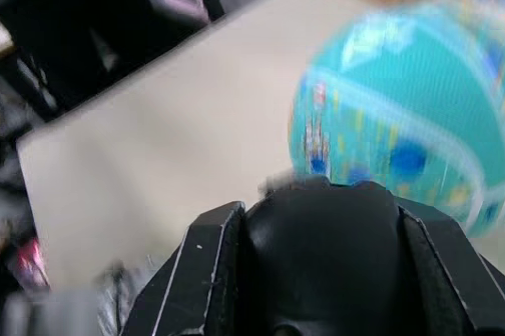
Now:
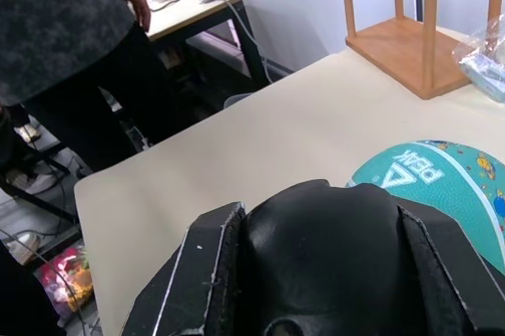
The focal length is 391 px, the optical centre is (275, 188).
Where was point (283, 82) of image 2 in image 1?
[245, 18]
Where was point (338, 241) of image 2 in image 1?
on the gripper
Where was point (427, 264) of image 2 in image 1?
on the gripper
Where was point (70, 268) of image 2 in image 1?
hidden
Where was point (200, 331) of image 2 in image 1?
on the gripper
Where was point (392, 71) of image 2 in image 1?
out of view
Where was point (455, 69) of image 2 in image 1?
out of view
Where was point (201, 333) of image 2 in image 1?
on the gripper
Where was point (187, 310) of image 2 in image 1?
on the gripper
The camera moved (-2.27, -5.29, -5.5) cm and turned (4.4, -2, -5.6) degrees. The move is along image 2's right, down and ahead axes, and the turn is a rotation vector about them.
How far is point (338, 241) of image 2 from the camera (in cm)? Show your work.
In image 1: it moves with the camera, so can't triangulate
Depth by eye ≈ 7.4 cm
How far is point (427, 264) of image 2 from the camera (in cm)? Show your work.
In image 1: it moves with the camera, so can't triangulate
Depth by eye ≈ 7.0 cm
